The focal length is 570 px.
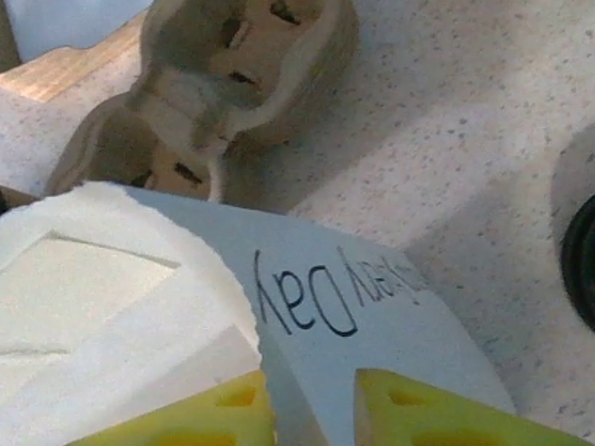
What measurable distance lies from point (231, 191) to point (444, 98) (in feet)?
0.462

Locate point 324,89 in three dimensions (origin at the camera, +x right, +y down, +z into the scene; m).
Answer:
(0.014, -0.071, 0.300)

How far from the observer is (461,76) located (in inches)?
13.08

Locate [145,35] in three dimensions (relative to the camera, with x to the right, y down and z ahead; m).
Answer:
(-0.083, -0.103, 0.307)

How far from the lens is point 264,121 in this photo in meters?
0.283

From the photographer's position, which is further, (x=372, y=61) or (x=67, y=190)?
(x=372, y=61)

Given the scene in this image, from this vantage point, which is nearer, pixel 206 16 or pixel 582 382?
pixel 582 382

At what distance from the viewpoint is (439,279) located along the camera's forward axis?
32.7cm

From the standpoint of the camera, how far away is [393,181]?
34.1 cm

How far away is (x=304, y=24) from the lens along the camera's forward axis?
322 millimetres

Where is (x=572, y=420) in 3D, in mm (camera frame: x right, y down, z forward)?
(144, 103, 300)

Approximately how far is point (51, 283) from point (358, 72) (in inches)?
10.75

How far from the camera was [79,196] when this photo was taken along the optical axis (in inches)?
3.56

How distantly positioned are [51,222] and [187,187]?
0.244 metres

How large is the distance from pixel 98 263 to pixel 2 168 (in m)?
0.374

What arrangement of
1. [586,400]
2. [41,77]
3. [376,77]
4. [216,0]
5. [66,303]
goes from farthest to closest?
[41,77], [376,77], [216,0], [586,400], [66,303]

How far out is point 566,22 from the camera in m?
0.315

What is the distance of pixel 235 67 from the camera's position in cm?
33.3

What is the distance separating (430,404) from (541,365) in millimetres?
261

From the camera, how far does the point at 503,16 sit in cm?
32.6

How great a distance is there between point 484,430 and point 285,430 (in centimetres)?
2.8

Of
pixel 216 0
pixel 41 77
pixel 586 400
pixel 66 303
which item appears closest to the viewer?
pixel 66 303
